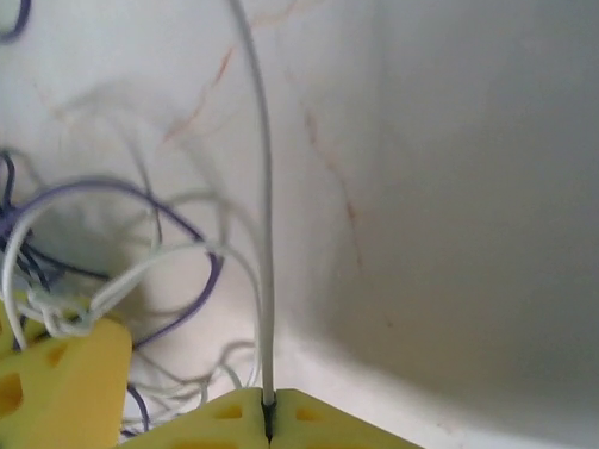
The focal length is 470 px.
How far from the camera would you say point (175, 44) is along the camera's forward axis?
8.7 centimetres

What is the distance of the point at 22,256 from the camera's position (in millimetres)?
150

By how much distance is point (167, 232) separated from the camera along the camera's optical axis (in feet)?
0.369

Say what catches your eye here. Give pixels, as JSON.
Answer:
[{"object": "white wire", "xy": [268, 199]}]

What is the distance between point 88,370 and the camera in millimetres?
109

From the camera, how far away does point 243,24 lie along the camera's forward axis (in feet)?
0.253

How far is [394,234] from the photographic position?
0.080 m

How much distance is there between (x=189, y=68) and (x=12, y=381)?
83mm

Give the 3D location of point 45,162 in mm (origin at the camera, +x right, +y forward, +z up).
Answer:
(-72, 128, 18)

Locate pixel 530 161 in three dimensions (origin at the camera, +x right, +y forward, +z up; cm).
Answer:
(3.1, 6.4, 0.8)

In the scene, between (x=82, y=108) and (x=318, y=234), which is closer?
(x=318, y=234)

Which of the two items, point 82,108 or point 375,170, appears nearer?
point 375,170

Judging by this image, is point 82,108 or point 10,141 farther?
point 10,141

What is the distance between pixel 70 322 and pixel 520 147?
4.19 inches

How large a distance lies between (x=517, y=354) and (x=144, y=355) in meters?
0.112

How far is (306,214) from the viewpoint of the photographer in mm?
88

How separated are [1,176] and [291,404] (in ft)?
0.410

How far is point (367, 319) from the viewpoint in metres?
0.091
